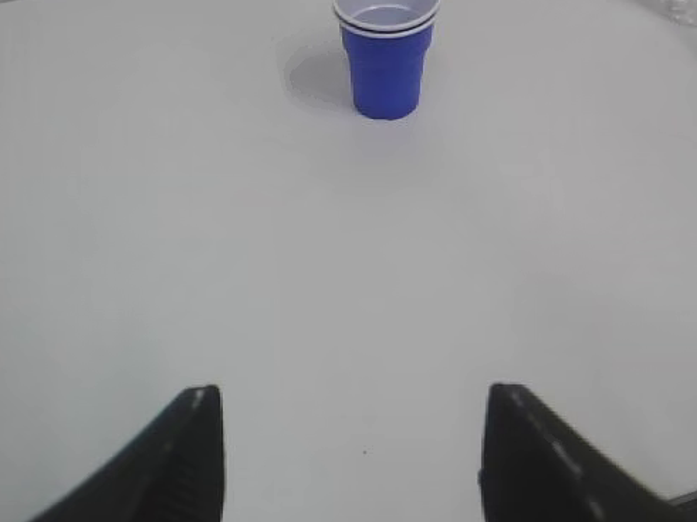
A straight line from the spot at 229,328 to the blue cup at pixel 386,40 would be 21 centimeters long.
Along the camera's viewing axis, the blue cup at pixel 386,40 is 45 centimeters out.
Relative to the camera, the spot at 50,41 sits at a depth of 59 centimeters.
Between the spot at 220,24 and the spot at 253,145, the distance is 16 centimeters.
